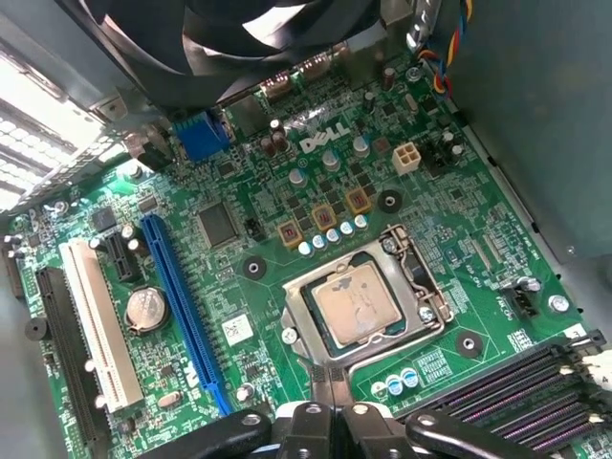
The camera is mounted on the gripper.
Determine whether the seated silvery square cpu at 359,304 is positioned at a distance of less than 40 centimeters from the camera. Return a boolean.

True

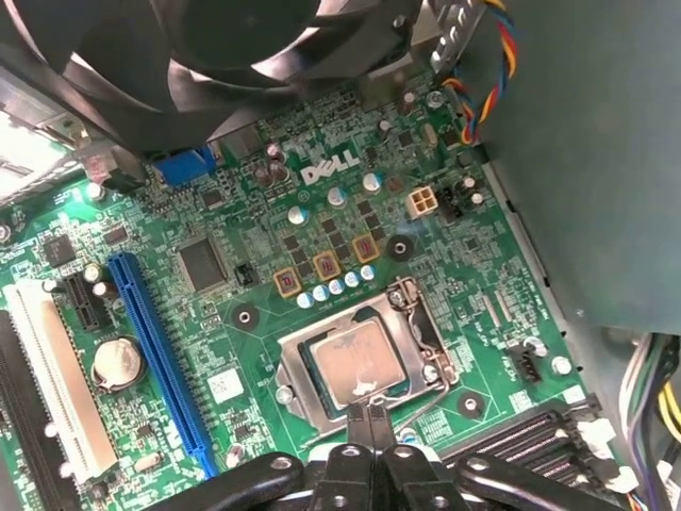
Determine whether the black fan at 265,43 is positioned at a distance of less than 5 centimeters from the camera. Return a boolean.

False

